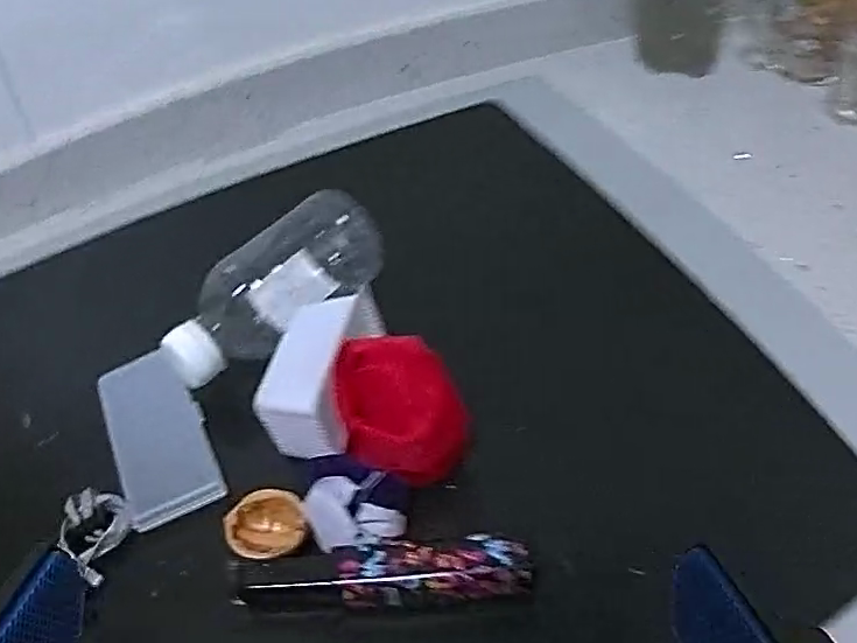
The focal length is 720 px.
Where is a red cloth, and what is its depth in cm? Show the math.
Location: (394, 392)
Edges: (395, 337), (409, 482)
Span in the image = √((409 - 395)² + (482 - 337)²) = 146 px
True span ≈ 6.3 cm
Depth = focal length · true span / span in the image = 720 · 6.3 / 146 = 31.1 cm
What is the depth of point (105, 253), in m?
0.481
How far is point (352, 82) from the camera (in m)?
0.546
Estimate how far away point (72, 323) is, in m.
0.435
